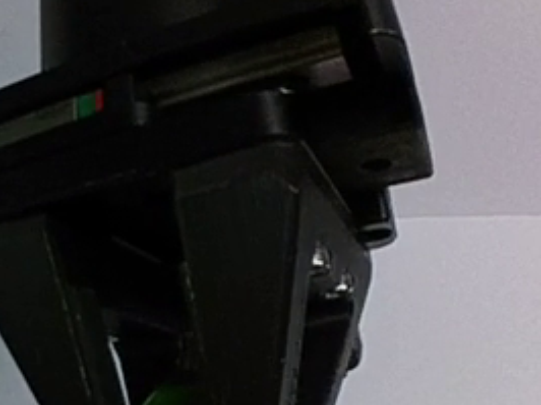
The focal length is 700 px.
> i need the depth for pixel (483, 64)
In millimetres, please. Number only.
693
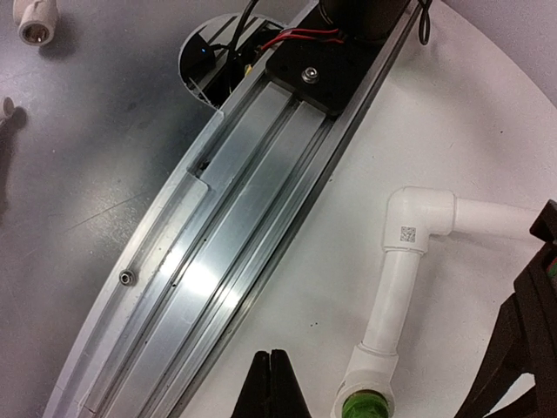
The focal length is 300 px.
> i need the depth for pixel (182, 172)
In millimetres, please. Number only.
201
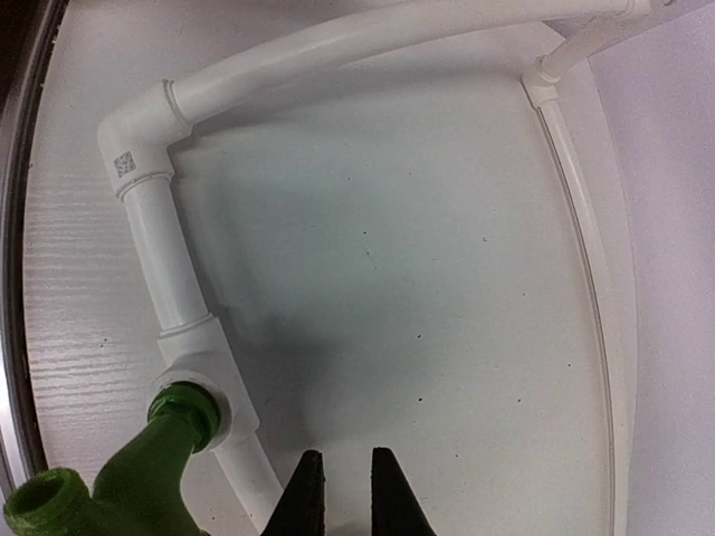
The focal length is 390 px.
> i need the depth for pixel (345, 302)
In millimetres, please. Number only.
244
